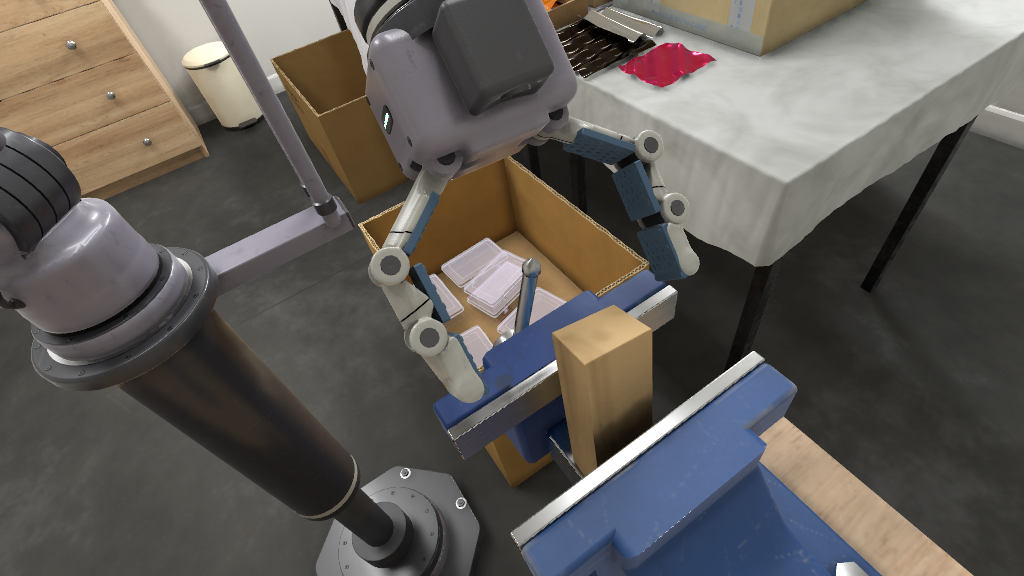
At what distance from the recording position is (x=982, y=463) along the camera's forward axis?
1105 millimetres

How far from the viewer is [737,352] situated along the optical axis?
1.12 meters

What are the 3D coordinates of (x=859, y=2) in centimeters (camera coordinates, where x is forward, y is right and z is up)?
(96.9, 66.8, 54.9)

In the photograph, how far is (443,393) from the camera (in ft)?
4.68

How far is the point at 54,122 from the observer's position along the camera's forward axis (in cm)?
213.4

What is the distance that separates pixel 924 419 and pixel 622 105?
41.01 inches

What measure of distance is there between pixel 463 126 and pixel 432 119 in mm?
12

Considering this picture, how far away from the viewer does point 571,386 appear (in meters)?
0.23

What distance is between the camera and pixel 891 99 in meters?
0.76

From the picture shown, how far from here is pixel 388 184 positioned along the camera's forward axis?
2.10 meters

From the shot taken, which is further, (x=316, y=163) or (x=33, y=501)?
(x=316, y=163)

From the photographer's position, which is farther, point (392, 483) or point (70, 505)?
point (70, 505)

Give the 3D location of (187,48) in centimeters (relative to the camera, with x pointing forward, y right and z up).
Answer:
(259.0, -166.7, 123.1)

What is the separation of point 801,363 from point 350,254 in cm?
151.1

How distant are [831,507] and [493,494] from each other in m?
1.01

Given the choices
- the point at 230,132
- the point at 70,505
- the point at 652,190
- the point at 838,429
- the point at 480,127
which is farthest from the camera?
the point at 230,132

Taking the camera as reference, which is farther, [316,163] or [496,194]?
[316,163]

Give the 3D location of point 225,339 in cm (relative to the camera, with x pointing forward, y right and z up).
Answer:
(55.4, -31.5, -5.7)

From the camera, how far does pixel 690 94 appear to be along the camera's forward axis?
2.814 ft

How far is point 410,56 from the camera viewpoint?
0.19 meters

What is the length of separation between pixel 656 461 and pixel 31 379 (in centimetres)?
226.2

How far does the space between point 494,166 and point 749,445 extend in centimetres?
113.3

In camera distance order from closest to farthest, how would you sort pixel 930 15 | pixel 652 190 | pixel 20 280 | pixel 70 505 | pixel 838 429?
1. pixel 652 190
2. pixel 20 280
3. pixel 930 15
4. pixel 838 429
5. pixel 70 505
